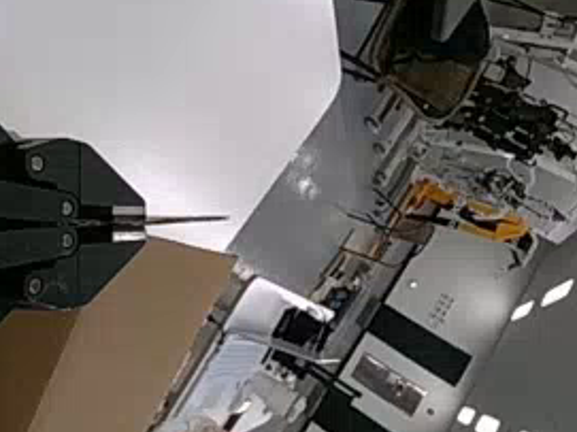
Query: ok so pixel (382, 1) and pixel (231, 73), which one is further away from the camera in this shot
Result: The farther one is pixel (382, 1).
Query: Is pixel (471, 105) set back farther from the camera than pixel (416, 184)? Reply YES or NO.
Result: NO.
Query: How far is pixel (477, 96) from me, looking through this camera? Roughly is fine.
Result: Roughly 2.8m.
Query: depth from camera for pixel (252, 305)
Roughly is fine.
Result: Depth: 1.2m.
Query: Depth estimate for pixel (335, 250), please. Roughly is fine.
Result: Pixel (335, 250) sits about 4.6m away.
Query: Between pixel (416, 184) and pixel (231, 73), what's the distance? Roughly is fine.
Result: About 6.2m, straight-line.
